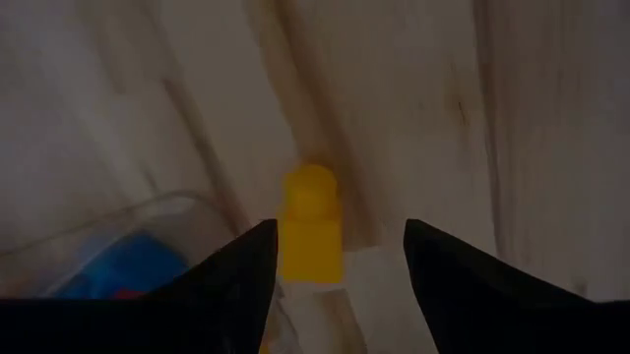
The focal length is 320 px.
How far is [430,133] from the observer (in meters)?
0.160

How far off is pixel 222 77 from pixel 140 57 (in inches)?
1.71

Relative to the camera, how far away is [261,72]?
0.513 ft

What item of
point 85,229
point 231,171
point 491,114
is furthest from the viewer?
point 85,229

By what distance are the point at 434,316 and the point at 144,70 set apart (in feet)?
0.560

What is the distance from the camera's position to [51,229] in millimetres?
215

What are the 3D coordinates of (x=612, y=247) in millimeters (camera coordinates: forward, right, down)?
(175, 164, 37)

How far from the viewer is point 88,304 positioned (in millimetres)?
35

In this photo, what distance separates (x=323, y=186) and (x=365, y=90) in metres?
0.051

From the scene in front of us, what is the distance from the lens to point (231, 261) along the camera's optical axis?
73 mm

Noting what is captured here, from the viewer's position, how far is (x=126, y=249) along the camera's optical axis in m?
0.195

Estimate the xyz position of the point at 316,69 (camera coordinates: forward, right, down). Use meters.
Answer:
(0.153, -0.001, -0.053)

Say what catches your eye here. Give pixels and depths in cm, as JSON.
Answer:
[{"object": "yellow block", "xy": [312, 226], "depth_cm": 15.4}]

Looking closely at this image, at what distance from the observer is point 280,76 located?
0.512ft

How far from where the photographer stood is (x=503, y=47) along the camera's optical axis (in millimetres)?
140

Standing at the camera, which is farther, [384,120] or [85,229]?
[85,229]

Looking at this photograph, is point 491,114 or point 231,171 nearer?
point 491,114

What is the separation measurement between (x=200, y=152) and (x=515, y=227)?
0.181 metres
